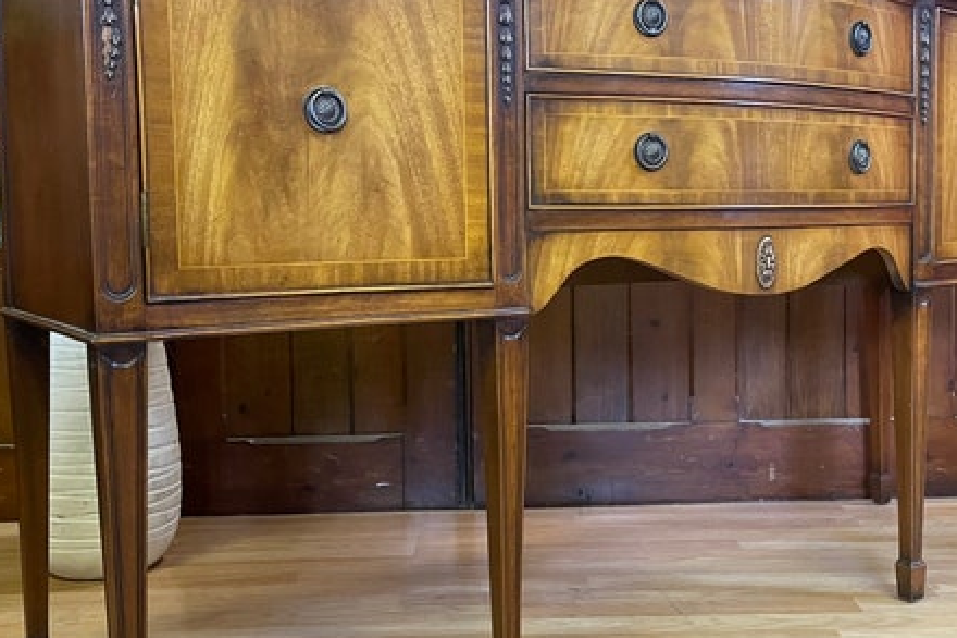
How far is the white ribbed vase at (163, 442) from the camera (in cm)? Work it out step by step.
Edge pixels: (81, 342), (81, 582)
Physical span ≈ 38.4 cm
Span in the image = 582 − 342 = 240 px
Focal length ≈ 1000 px
Depth = focal length × physical span / span in the image = 1000 × 38.4 / 240 = 160.0 cm
